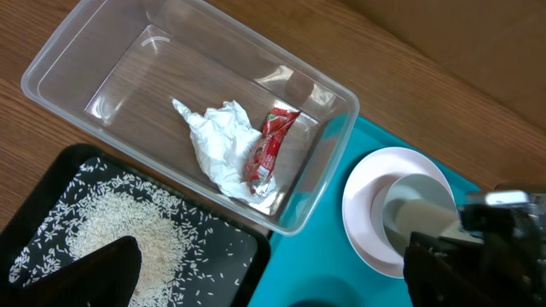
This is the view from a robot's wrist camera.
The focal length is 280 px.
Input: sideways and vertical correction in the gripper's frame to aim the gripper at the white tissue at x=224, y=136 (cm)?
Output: Left: 6.1 cm; down: 6.0 cm.
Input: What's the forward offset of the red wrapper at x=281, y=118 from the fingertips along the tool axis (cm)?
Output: 30.8 cm.
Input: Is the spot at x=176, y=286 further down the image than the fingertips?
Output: Yes.
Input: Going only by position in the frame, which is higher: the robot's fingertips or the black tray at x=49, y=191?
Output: The black tray at x=49, y=191.
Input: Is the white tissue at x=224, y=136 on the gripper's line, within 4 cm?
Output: No.
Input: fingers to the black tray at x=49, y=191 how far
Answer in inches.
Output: 13.8 in.
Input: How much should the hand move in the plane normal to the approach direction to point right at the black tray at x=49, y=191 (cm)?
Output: Left: 26.5 cm; down: 11.0 cm.
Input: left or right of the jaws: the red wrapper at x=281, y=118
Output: Right.
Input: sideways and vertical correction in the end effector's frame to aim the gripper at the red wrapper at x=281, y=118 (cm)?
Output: Right: 1.2 cm; down: 5.5 cm.
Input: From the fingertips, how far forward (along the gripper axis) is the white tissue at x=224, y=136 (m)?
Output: 0.250 m.
